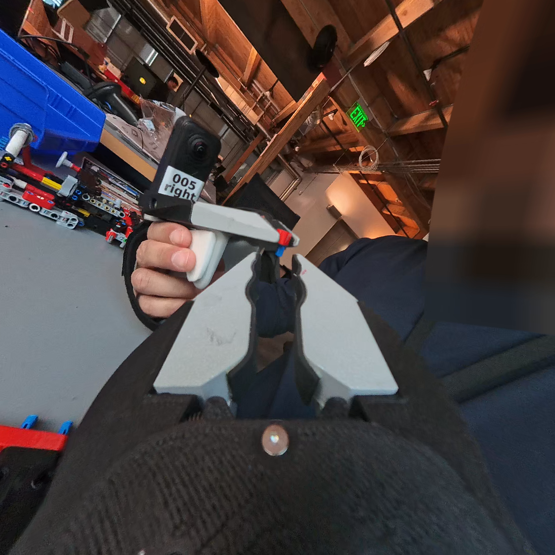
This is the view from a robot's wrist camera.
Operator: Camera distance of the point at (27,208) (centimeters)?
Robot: approx. 24.9 cm
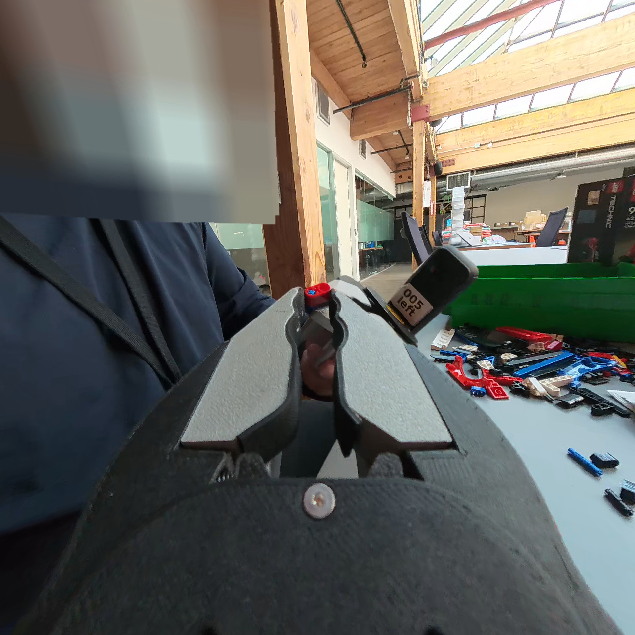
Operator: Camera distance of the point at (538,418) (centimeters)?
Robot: approx. 26.9 cm
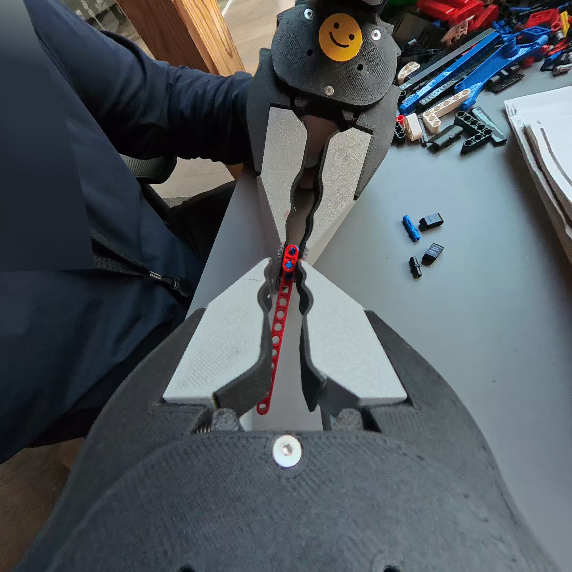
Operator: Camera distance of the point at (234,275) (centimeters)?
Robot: approx. 24.5 cm
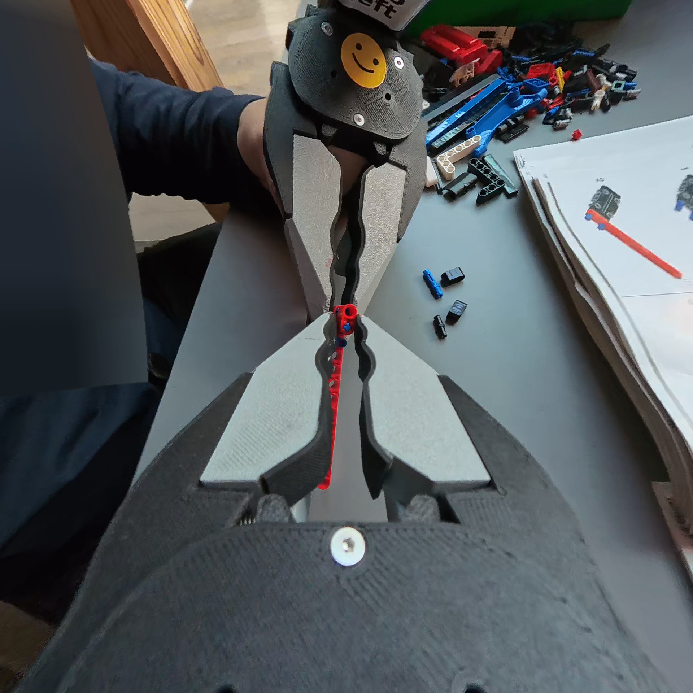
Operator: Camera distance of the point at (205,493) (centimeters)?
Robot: approx. 6.2 cm
